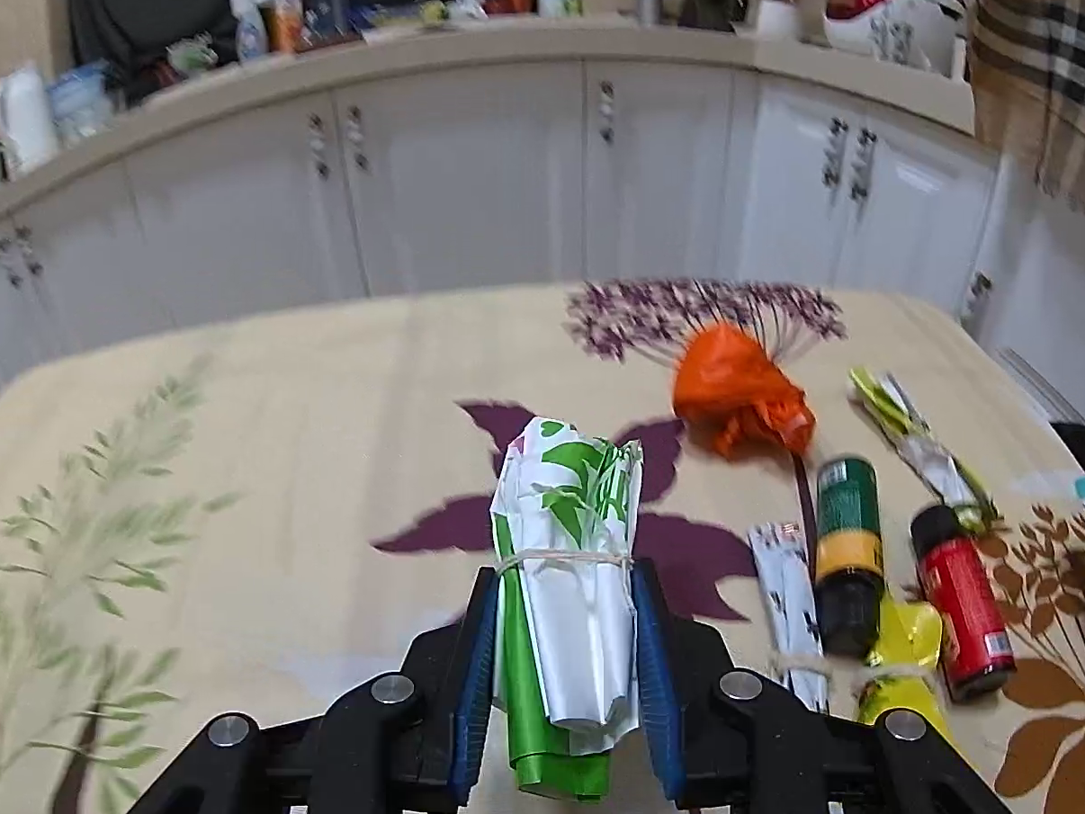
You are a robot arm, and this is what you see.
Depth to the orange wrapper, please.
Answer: Approx. 0.198 m.
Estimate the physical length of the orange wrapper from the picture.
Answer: Approx. 0.059 m.
